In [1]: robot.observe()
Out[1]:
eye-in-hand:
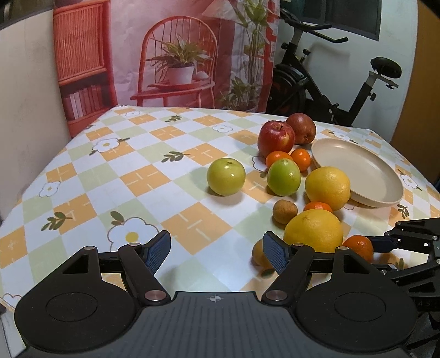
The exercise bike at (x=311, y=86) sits 114 cm from the camera.
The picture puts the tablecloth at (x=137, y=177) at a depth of 28 cm.
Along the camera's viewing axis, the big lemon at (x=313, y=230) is 15 cm out.
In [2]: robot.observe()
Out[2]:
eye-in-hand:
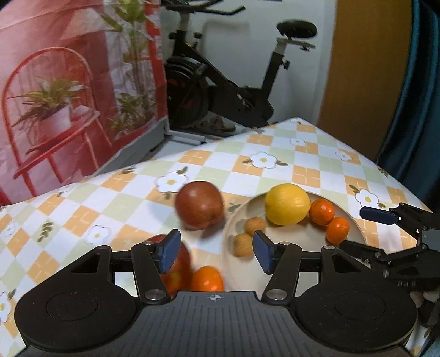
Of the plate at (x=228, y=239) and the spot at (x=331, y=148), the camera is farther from the spot at (x=331, y=148).
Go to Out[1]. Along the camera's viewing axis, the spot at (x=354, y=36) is 90 cm out.
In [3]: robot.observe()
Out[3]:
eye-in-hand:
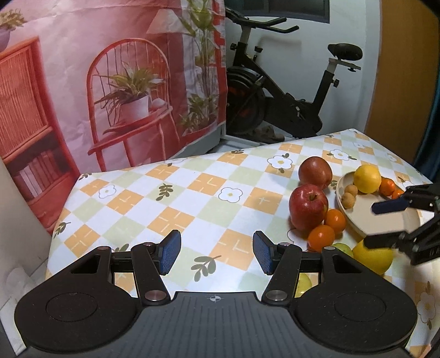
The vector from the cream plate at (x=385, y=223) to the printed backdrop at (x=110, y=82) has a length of 84 cm.
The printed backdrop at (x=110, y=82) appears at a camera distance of 57 cm.
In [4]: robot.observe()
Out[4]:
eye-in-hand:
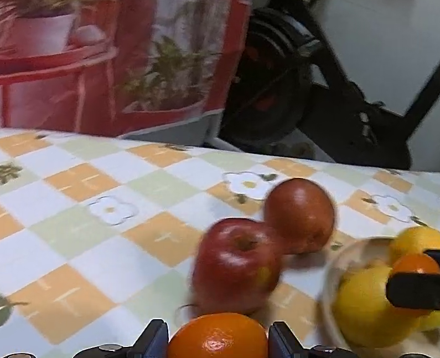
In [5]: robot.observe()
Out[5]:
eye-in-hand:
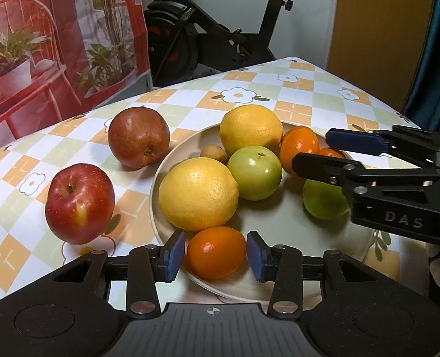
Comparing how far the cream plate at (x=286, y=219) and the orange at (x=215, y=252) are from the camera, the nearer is the orange.
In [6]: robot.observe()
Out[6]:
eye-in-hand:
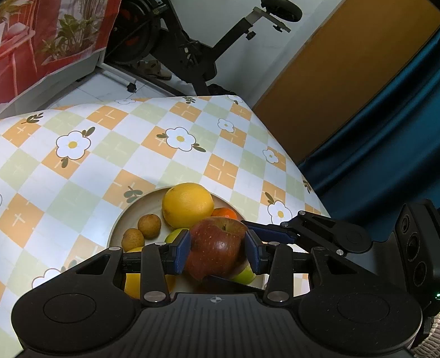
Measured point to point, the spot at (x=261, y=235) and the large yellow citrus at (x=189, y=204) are 8 cm apart.
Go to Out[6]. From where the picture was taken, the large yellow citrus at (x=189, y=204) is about 23 cm away.
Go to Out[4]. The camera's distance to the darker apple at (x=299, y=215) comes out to 32 cm.
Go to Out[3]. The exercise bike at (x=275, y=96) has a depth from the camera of 119 cm.
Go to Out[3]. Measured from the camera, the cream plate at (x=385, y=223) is 27 cm away.
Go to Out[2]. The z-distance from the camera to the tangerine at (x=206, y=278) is 19 cm.
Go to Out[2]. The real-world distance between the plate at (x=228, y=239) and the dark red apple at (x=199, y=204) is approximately 5 cm.
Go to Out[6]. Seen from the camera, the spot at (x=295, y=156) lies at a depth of 88 cm.
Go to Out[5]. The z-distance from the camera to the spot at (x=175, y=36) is 105 cm.
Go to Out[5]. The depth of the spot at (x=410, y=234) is 9 cm.
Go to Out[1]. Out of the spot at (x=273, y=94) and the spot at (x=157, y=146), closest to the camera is the spot at (x=157, y=146).
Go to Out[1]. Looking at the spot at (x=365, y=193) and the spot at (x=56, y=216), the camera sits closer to the spot at (x=56, y=216).
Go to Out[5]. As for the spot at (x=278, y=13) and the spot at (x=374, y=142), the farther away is the spot at (x=278, y=13).
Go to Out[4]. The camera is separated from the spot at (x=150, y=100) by 112 cm.
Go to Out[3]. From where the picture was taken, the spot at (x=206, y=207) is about 34 cm away.
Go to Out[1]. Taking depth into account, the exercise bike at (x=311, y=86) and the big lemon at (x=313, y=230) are 133 cm apart.
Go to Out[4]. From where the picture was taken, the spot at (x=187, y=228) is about 35 cm away.
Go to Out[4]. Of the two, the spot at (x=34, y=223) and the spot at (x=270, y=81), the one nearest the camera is the spot at (x=34, y=223).
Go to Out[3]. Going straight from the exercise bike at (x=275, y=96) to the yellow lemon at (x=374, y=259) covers 121 cm.
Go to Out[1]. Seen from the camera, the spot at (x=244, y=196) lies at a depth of 26 cm.
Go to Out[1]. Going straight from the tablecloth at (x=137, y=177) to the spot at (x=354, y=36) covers 163 cm.
